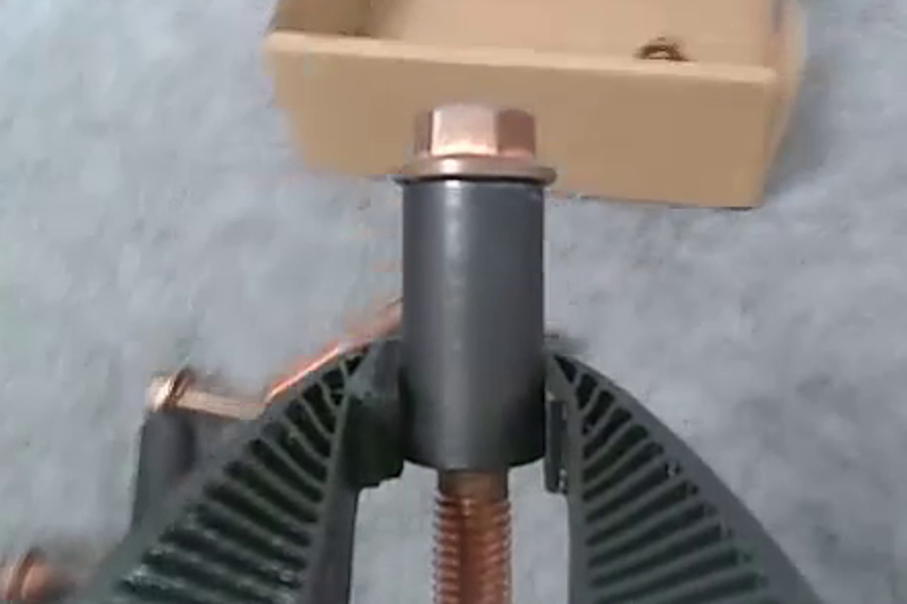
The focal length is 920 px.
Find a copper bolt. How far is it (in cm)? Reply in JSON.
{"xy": [471, 559], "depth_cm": 12.4}
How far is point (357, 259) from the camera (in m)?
0.35
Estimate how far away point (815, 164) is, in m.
0.37
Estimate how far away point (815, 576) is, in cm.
27.0
